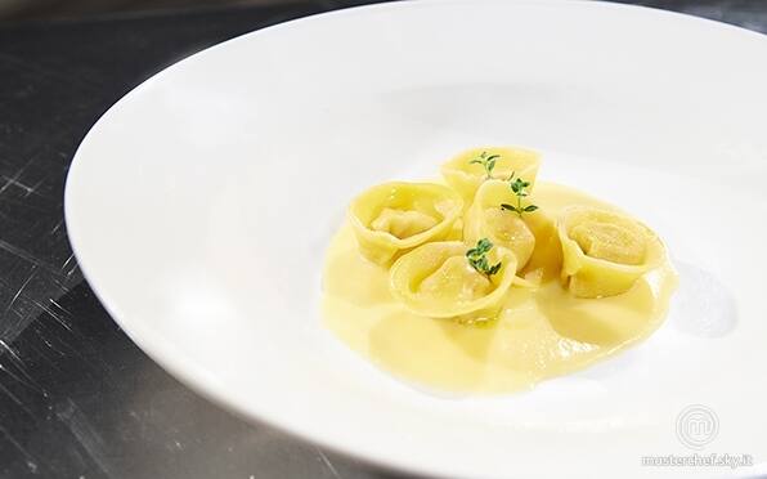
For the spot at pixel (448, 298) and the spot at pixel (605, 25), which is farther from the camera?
The spot at pixel (605, 25)
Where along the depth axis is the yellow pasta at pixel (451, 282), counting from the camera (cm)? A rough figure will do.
41 centimeters
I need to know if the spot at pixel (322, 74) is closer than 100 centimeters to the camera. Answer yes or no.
Yes
